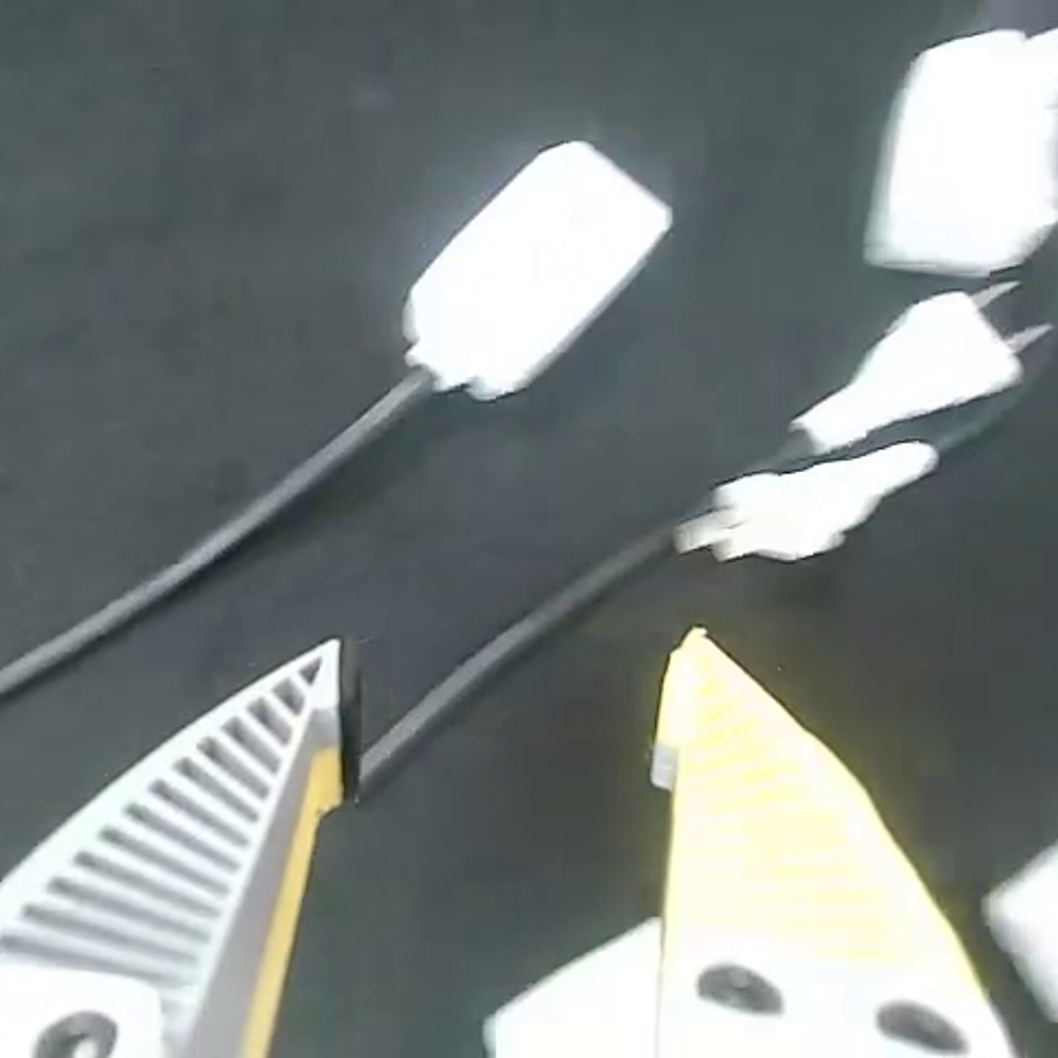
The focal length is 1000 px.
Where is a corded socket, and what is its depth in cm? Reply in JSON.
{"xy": [536, 265], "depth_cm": 20.7}
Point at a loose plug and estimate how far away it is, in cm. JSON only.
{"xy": [922, 364], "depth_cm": 22.3}
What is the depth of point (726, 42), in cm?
25.1
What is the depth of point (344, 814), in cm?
19.5
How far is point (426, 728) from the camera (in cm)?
20.0
